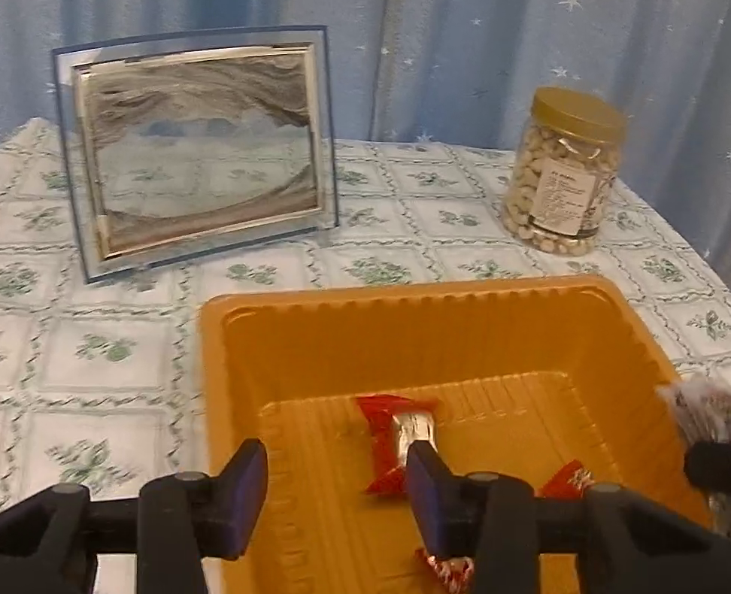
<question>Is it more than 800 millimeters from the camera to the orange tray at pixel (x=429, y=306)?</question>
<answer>No</answer>
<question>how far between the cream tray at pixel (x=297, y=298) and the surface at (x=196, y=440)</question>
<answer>Cream tray not found</answer>
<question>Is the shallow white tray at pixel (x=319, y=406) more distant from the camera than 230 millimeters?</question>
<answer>Not in frame</answer>
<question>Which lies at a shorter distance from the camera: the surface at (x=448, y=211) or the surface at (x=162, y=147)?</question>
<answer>The surface at (x=162, y=147)</answer>
